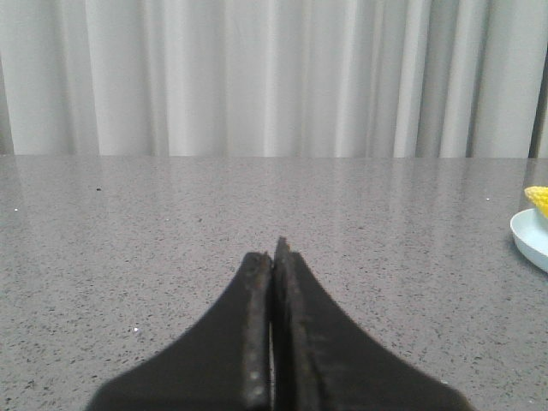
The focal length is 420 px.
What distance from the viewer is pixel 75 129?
2.565 feet

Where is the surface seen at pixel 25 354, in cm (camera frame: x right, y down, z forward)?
(-15.2, 10.2, 25.8)

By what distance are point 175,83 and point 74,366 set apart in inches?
22.28

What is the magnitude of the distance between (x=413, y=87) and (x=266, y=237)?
468 millimetres

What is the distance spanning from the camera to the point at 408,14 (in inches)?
28.34

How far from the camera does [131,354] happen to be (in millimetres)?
258

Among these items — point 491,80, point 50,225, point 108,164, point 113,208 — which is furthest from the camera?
point 491,80

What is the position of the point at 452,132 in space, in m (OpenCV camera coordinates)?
(0.325, -0.099, 0.773)

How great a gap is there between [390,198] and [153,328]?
35.7 centimetres

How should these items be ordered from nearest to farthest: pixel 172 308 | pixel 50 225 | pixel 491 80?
pixel 172 308 < pixel 50 225 < pixel 491 80

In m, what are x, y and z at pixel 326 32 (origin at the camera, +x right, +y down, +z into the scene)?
(0.089, -0.264, 0.722)

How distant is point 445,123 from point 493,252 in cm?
43.6

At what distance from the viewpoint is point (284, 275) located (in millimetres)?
106

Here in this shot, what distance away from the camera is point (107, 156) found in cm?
76.4

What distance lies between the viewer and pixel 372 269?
0.36 m

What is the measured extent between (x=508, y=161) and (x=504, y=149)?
0.05 meters

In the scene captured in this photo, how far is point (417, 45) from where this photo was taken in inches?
28.49

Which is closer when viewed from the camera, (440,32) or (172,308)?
(172,308)

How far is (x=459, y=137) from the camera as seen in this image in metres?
0.77

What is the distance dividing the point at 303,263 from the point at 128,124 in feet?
2.38

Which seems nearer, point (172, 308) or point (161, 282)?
point (172, 308)

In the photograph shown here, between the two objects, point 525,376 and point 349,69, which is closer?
point 525,376

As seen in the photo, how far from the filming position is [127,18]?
0.71 meters
